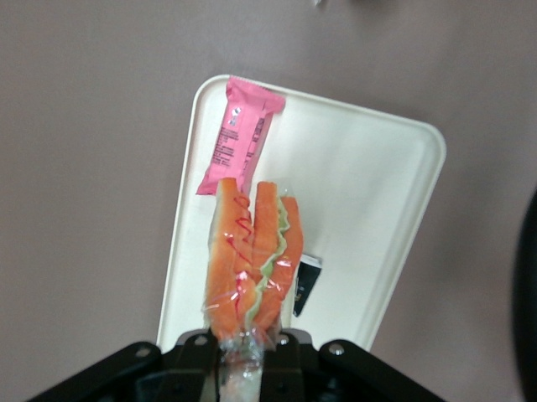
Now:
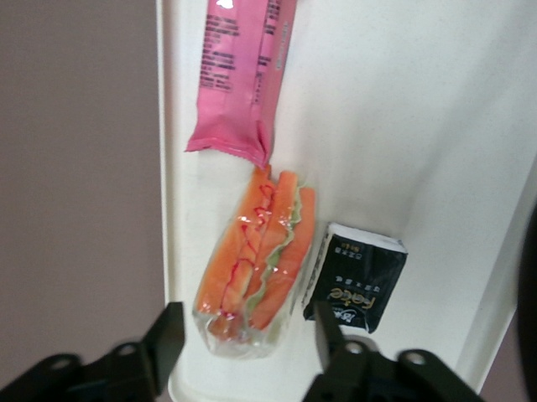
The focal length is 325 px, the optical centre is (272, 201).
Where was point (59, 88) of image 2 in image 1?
[117, 143]
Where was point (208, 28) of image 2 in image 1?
[221, 134]
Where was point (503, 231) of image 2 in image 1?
[380, 260]
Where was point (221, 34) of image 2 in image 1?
[228, 138]
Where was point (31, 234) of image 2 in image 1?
[75, 232]
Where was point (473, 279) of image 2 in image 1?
[363, 288]
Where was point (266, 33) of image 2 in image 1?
[253, 141]
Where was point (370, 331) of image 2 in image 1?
[296, 314]
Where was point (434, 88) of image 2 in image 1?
[344, 174]
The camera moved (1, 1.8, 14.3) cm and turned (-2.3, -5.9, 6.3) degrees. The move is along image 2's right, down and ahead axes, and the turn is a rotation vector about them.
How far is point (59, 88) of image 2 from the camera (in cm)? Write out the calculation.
Same point in image 1: (117, 143)
Lens distortion: small
Corrected for the turn = (117, 143) rotated by (2.3, 5.9, -6.3) degrees = (150, 147)
Shift in x = 150 - 59 = 91 px
Pixels from centre = 150 - 272 = -122 px
Depth = (focal length * move right - pixels from centre * move ahead) / shift = (325 * 1 - (-122) * 14.3) / 91 = (325 - (-1744.6)) / 91 = 2069.6 / 91 = 22.7 cm
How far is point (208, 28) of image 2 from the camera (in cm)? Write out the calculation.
Same point in image 1: (221, 134)
Lens distortion: small
Corrected for the turn = (221, 134) rotated by (2.3, 5.9, -6.3) degrees = (247, 125)
Shift in y = 125 - 28 = 97 px
Pixels from centre = 125 - 201 = -76 px
Depth = (focal length * move down - pixels from centre * move ahead) / shift = (325 * 1.8 - (-76) * 14.3) / 97 = (585 - (-1086.8)) / 97 = 1671.8 / 97 = 17.2 cm
